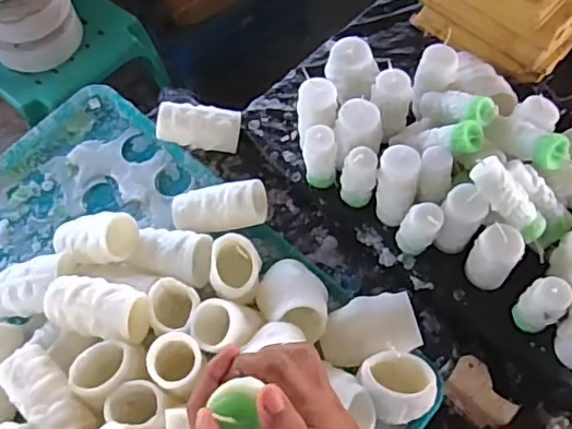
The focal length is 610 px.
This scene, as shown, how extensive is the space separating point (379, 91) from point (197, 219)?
0.956 ft

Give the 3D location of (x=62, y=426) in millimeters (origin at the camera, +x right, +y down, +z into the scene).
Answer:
(-238, 226, 662)

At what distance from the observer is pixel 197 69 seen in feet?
5.44

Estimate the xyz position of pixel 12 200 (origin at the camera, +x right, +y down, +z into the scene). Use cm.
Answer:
(-39.4, -2.1, 88.3)

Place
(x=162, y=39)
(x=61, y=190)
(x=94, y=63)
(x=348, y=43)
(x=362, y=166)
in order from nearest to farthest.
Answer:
1. (x=362, y=166)
2. (x=348, y=43)
3. (x=61, y=190)
4. (x=94, y=63)
5. (x=162, y=39)

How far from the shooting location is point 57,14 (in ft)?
4.44

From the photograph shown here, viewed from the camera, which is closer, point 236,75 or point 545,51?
point 545,51

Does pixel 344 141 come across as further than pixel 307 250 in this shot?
No

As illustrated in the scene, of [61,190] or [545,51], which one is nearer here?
[545,51]

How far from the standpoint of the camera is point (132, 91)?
1737mm

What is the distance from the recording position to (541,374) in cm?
71.2

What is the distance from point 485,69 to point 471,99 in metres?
0.12

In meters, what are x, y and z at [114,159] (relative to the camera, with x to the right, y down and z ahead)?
(-0.255, -0.081, 0.906)

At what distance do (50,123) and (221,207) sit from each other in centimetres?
33.2

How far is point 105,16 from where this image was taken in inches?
57.18

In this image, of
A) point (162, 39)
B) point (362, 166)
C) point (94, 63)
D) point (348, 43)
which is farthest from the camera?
point (162, 39)

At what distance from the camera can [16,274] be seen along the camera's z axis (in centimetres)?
77.1

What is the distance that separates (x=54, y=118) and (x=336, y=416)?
71.2 cm

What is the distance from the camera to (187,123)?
0.86 meters

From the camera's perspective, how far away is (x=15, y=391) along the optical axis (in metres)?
0.67

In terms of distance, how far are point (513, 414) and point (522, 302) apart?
0.43m

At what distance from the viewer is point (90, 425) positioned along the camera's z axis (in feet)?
2.21

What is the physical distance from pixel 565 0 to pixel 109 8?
105.7cm
